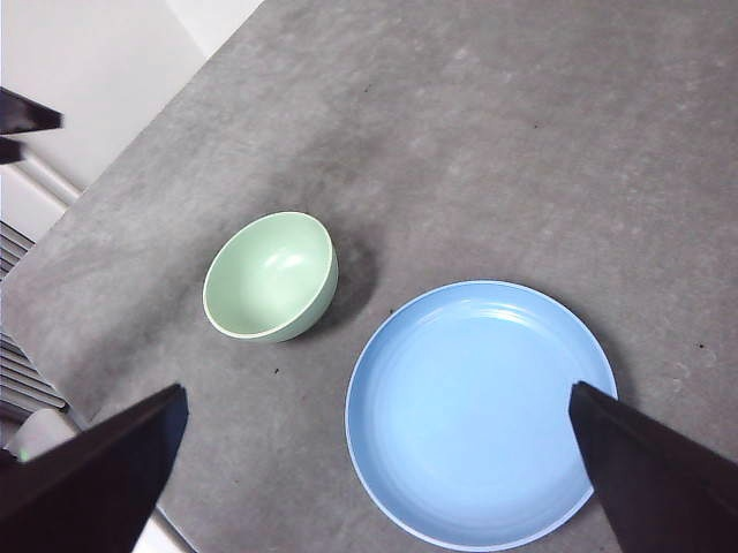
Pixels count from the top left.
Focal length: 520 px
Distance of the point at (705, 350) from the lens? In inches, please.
14.5 inches.
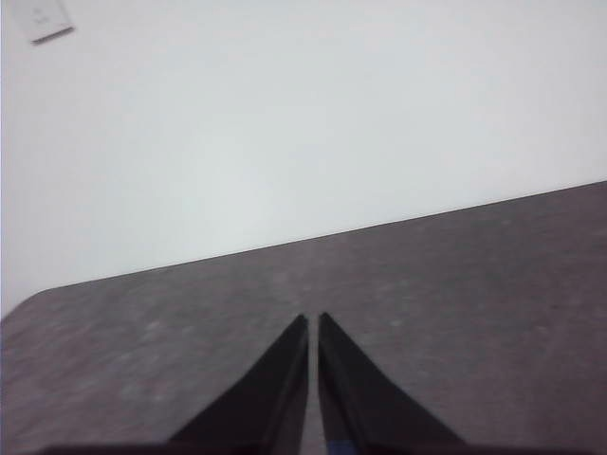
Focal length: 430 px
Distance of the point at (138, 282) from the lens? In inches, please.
34.7 inches.
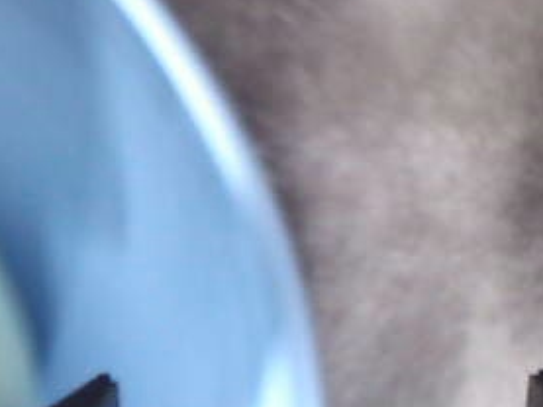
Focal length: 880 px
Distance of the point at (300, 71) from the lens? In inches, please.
5.0 inches.
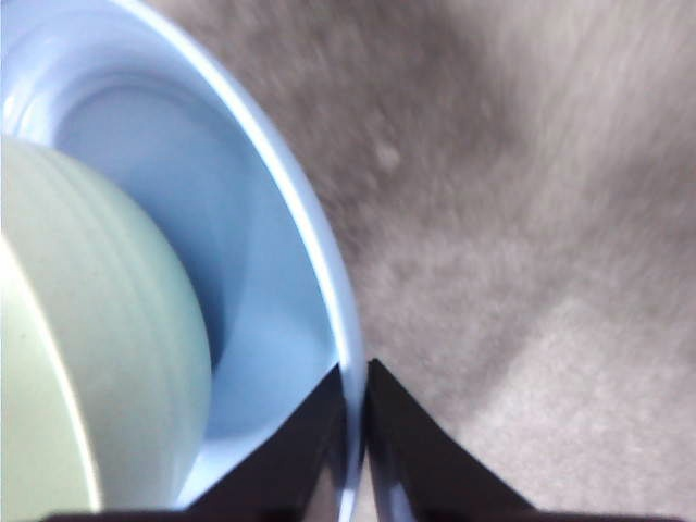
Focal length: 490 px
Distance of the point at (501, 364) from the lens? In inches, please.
6.0 inches.
